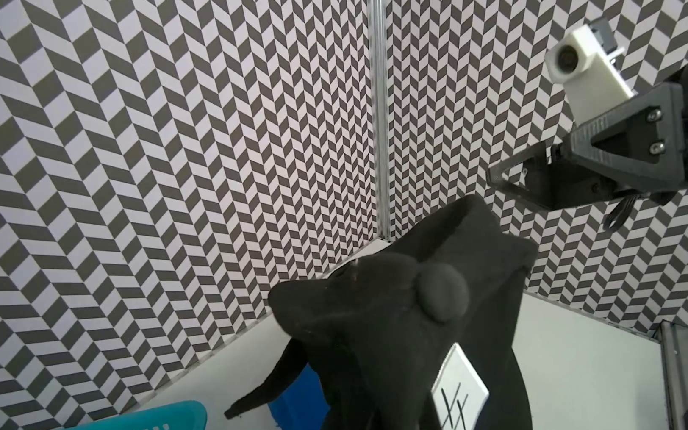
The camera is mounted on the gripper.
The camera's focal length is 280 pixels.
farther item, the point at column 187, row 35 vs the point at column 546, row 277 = point at column 546, row 277
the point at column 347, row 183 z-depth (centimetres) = 78
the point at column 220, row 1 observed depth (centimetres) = 47
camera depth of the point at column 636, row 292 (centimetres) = 50
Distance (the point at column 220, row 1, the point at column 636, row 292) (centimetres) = 89
